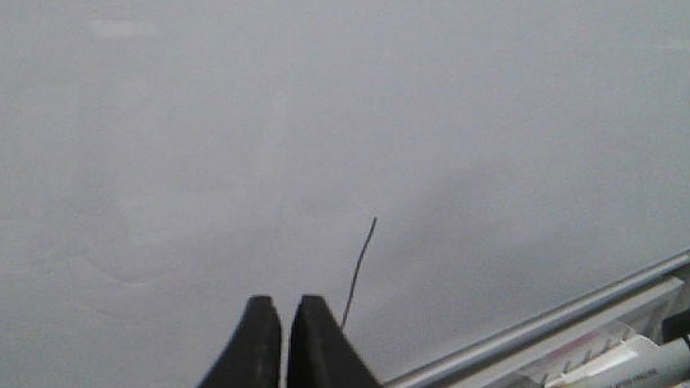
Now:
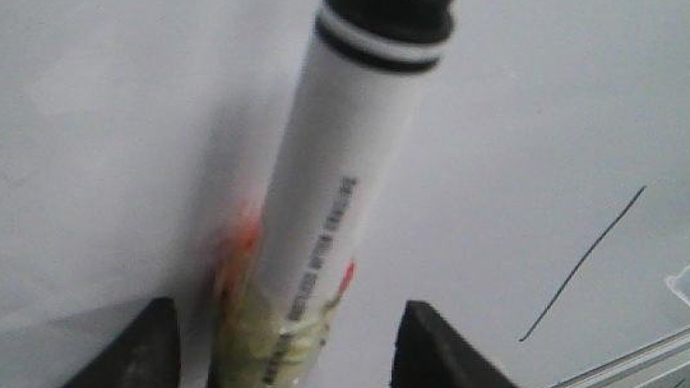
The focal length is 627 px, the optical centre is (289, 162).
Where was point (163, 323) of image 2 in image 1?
on the gripper
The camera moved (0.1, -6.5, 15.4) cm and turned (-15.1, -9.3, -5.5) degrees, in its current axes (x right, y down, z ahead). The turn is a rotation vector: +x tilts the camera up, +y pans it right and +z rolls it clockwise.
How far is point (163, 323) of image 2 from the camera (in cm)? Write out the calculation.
Same point in image 1: it moves with the camera, so can't triangulate
Depth by eye ≈ 10.5 cm
